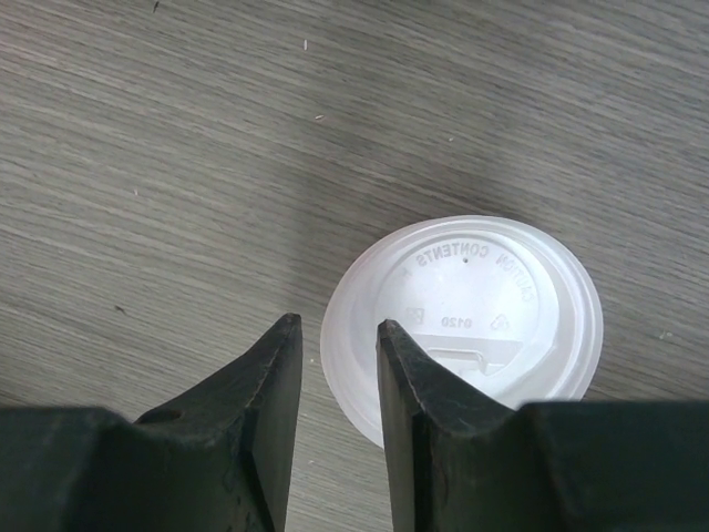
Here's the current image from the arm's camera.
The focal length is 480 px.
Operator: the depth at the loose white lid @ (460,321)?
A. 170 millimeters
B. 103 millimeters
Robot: A. 170 millimeters
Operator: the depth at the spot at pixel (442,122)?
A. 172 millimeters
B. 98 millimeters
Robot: A. 172 millimeters
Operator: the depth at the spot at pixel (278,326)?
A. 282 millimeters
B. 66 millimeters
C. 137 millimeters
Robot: C. 137 millimeters
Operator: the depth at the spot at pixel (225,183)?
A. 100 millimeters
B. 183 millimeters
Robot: B. 183 millimeters
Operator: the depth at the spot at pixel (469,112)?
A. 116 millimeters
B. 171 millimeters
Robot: B. 171 millimeters
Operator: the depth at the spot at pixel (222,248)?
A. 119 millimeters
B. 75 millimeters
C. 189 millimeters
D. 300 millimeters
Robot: C. 189 millimeters
